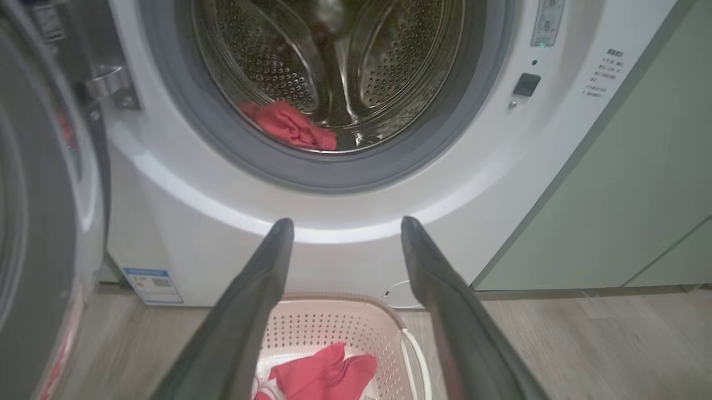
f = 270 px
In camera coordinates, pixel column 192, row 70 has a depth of 274 millimeters.
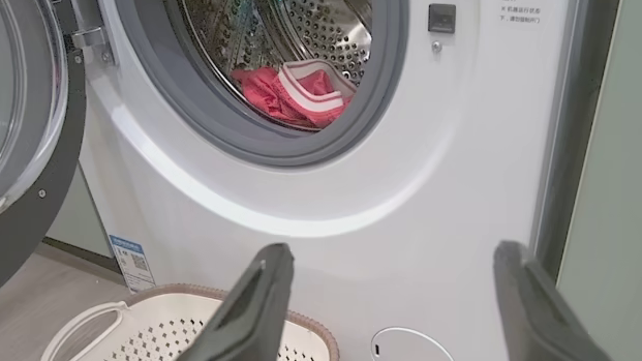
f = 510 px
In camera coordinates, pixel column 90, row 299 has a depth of 950 millimeters.
